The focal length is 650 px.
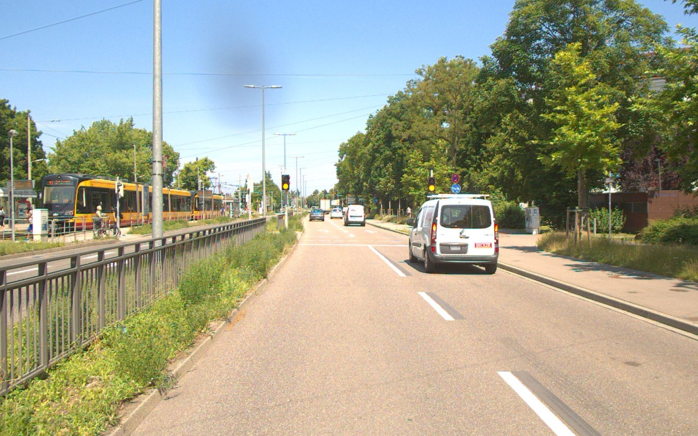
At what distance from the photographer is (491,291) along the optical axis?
40.2 feet

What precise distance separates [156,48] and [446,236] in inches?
307

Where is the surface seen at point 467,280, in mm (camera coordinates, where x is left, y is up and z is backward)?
(-2597, -1304, -14304)

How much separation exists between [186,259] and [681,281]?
9303 millimetres

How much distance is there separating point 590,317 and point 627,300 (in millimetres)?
1459

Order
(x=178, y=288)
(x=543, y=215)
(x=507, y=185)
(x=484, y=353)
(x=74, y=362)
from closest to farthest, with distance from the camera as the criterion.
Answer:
(x=74, y=362) < (x=484, y=353) < (x=178, y=288) < (x=543, y=215) < (x=507, y=185)

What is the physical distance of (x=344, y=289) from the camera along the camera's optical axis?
12.4 meters

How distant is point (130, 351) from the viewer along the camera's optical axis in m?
5.22

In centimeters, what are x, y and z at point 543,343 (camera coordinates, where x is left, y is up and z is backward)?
(-225, -138, -751)

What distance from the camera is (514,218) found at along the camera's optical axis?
43.0 metres

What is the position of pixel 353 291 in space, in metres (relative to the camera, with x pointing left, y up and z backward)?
(-0.09, -1.31, -12.13)

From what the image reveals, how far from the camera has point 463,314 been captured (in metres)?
9.46

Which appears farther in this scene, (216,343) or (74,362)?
(216,343)

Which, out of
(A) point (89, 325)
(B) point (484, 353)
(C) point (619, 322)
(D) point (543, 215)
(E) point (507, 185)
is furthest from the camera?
(E) point (507, 185)

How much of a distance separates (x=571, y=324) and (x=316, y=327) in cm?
345

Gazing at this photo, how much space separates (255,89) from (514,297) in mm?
31821

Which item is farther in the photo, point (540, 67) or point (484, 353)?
point (540, 67)

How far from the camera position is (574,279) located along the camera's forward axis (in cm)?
1324

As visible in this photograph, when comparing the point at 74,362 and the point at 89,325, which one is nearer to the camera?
the point at 74,362

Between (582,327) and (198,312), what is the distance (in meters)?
4.91

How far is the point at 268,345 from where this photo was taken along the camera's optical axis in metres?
7.32

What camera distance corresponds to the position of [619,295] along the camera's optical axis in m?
10.8

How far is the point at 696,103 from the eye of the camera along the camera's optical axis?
12545 mm
